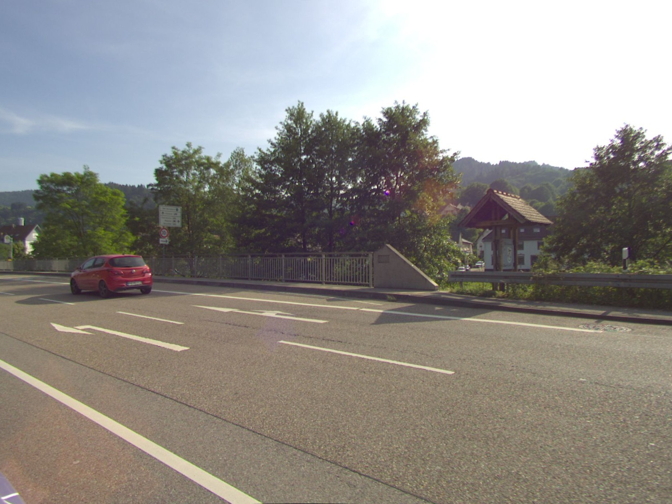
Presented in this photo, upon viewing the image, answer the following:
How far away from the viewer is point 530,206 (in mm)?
13273

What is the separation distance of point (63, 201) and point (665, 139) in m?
45.3

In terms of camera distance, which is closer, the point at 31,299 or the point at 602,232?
the point at 31,299

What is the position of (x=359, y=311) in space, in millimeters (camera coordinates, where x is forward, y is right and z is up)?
(10102, 559, -1388)

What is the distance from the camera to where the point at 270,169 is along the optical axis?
27.6 meters

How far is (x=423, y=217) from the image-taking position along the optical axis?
89.9ft

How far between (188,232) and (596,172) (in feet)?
95.3

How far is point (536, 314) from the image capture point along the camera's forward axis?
9438mm

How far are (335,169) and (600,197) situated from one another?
14.2 m

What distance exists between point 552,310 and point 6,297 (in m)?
18.4

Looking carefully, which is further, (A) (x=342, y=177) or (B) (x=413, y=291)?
(A) (x=342, y=177)

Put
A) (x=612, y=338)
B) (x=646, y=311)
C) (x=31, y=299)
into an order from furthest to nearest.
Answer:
(x=31, y=299)
(x=646, y=311)
(x=612, y=338)

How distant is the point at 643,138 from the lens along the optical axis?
22739mm

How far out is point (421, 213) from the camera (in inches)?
1092

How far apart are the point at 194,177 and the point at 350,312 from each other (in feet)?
98.1

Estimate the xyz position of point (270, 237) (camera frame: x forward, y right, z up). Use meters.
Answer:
(28.65, -4.57, 0.93)

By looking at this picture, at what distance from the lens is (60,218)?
40671 millimetres

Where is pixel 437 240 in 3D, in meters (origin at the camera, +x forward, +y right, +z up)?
(22.75, 5.35, 0.58)

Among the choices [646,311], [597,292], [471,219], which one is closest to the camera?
[646,311]

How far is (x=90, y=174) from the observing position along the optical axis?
133 feet

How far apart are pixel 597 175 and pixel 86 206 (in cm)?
4141

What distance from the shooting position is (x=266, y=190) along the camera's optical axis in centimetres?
2577

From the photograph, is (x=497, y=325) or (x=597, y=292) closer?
(x=497, y=325)
